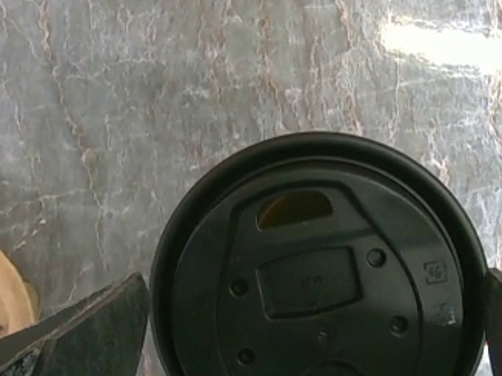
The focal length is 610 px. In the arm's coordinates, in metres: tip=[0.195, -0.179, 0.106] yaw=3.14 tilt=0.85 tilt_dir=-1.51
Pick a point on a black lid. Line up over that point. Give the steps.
Black lid: at (319, 276)
Where the gripper would land: (313, 288)
Gap right in the image ≈ 0.002 m
Gap up in the image ≈ 0.003 m
Image right, in the arm's axes = (cos(yaw), sin(yaw)) = (cos(3.14), sin(3.14)) = (-1.000, 0.002)
Image up, in the arm's axes = (-sin(yaw), cos(yaw)) = (-0.002, -1.000)
Move = gap right × image right + gap up × image up = 0.002 × (-1.000, 0.002) + 0.003 × (-0.002, -1.000) = (-0.002, -0.003) m
Target = tip + move = (0.195, -0.179) + (-0.002, -0.003) = (0.193, -0.182) m
Length of the move = √((-0.002)² + (-0.003)²) = 0.004 m
Lined up to begin with (within 0.02 m)? 0.004 < 0.02, so yes
